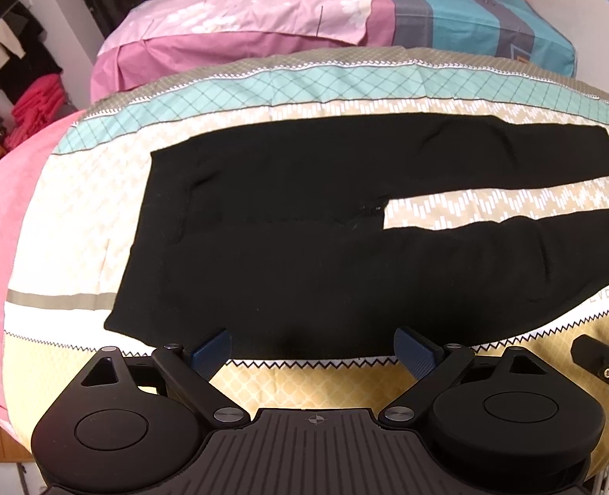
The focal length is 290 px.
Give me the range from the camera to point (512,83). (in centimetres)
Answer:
34.4 cm
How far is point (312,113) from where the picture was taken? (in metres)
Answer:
0.368 m
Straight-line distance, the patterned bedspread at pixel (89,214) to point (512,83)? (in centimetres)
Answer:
72.4 cm
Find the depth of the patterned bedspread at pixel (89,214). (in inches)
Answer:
13.6 in
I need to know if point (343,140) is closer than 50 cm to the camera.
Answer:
yes
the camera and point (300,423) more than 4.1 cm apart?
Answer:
yes
